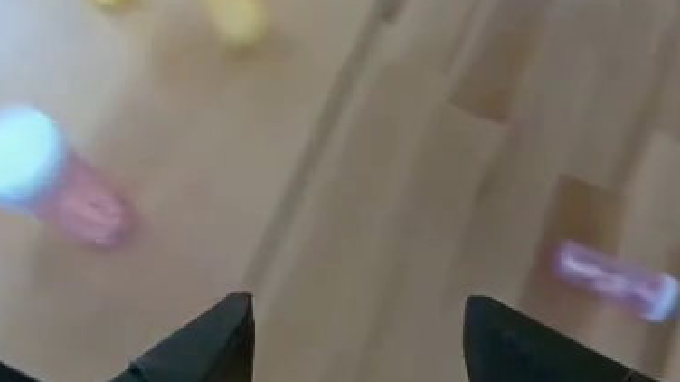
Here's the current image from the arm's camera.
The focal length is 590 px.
Compute the norm of the vector from pixel 424,265 to pixel 198,344. Answer in millimeters. Tell me briefly. -> A string stretched from pixel 424,265 to pixel 198,344 would measure 284 millimeters.
Compute the norm of the vector from pixel 366,375 to pixel 527,37. Answer in millimeters. Tell me briefly. -> A string stretched from pixel 366,375 to pixel 527,37 would measure 249 millimeters.
Compute the norm of the vector from pixel 2,176 to pixel 219,277. Answer in millimeters. Tell me briefly. -> A string stretched from pixel 2,176 to pixel 219,277 would measure 79 millimeters.
Depth comparison between pixel 366,375 and pixel 2,176: which is farther? Tell me briefly. -> Of pixel 366,375 and pixel 2,176, the more remote from the camera is pixel 366,375.
